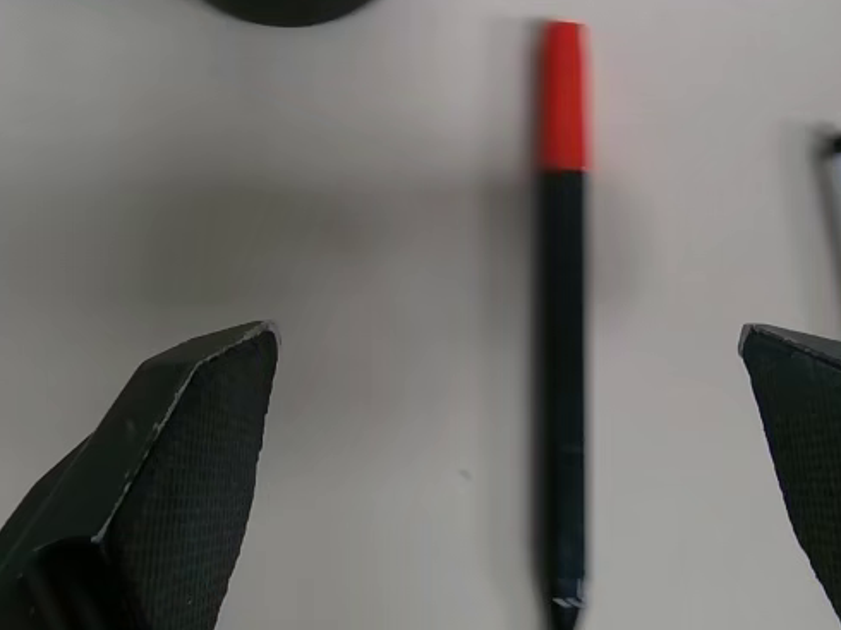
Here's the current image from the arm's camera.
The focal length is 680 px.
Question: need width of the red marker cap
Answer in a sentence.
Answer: I'd say 10 mm.

